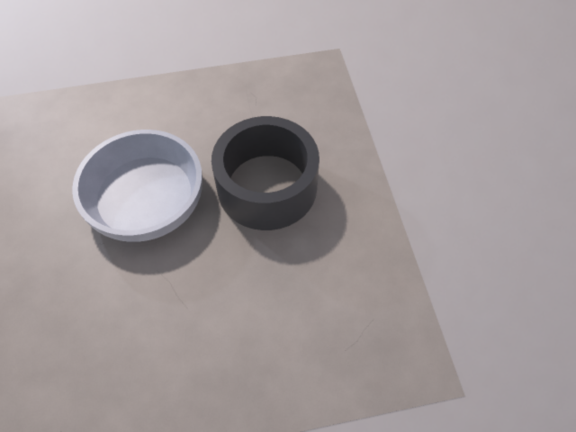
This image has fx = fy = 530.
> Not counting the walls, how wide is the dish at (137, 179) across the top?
10.7 centimeters
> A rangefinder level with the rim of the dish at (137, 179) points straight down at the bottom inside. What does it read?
2.6 centimeters
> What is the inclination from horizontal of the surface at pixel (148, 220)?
0 deg
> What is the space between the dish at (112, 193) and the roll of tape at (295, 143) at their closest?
1.1 centimeters
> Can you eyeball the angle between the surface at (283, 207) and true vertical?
0 deg
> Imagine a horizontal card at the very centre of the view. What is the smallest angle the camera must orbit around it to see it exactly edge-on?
59 deg
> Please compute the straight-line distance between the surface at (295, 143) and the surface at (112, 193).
18.2 centimeters
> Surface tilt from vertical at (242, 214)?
0 deg
